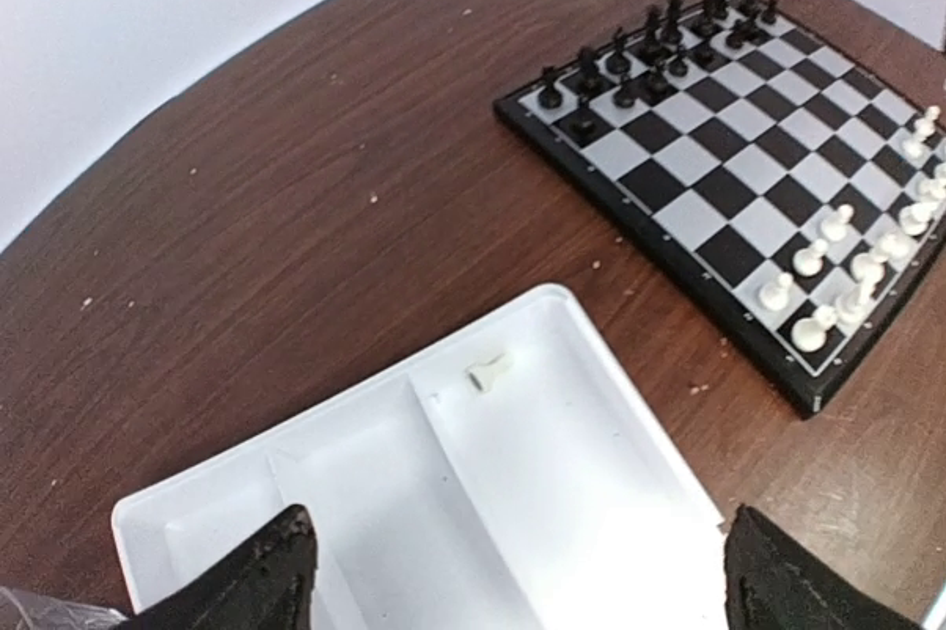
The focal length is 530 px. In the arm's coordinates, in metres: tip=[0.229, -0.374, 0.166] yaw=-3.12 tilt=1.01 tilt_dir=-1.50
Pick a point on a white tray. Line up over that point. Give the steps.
White tray: pixel (536, 503)
Where the gripper would land: (544, 562)
Offset right in the picture ≈ -0.004 m
Offset up in the picture ≈ 0.029 m
Picture right, in the arm's axes = (cos(yaw), sin(yaw)) = (cos(-3.12), sin(-3.12)) = (-1.000, -0.022)
Picture up, in the arm's axes = (-sin(yaw), cos(yaw)) = (0.022, -1.000)
Move = offset right × picture right + offset up × picture up = -0.004 × (-1.000, -0.022) + 0.029 × (0.022, -1.000) = (0.005, -0.029) m
Goal = tip + move = (0.229, -0.374) + (0.005, -0.029) = (0.234, -0.403) m
Length of the move = √(0.005² + (-0.029)²) = 0.029 m
Lined up before the move (within 0.02 m)? 0.029 ≥ 0.02, so no
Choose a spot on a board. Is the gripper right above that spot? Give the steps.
Board: pixel (720, 173)
Where the gripper would land: (544, 562)
Offset right in the picture ≈ 0.113 m
Offset up in the picture ≈ 0.212 m
Picture right, in the arm's axes = (cos(yaw), sin(yaw)) = (cos(-3.12), sin(-3.12)) = (-1.000, -0.022)
Picture up, in the arm's axes = (-sin(yaw), cos(yaw)) = (0.022, -1.000)
Move = offset right × picture right + offset up × picture up = 0.113 × (-1.000, -0.022) + 0.212 × (0.022, -1.000) = (-0.108, -0.214) m
Goal = tip + move = (0.229, -0.374) + (-0.108, -0.214) = (0.121, -0.588) m
Length of the move = √((-0.108)² + (-0.214)²) = 0.240 m
Lined up (within 0.02 m)? 0.240 ≥ 0.02, so no
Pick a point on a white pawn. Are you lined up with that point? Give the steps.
White pawn: pixel (808, 261)
Where the gripper would land: (544, 562)
Offset right in the picture ≈ 0.150 m
Offset up in the picture ≈ 0.143 m
Picture right, in the arm's axes = (cos(yaw), sin(yaw)) = (cos(-3.12), sin(-3.12)) = (-1.000, -0.022)
Picture up, in the arm's axes = (-sin(yaw), cos(yaw)) = (0.022, -1.000)
Move = offset right × picture right + offset up × picture up = 0.150 × (-1.000, -0.022) + 0.143 × (0.022, -1.000) = (-0.147, -0.146) m
Goal = tip + move = (0.229, -0.374) + (-0.147, -0.146) = (0.082, -0.520) m
Length of the move = √((-0.147)² + (-0.146)²) = 0.207 m
Lined up (within 0.02 m)? 0.207 ≥ 0.02, so no
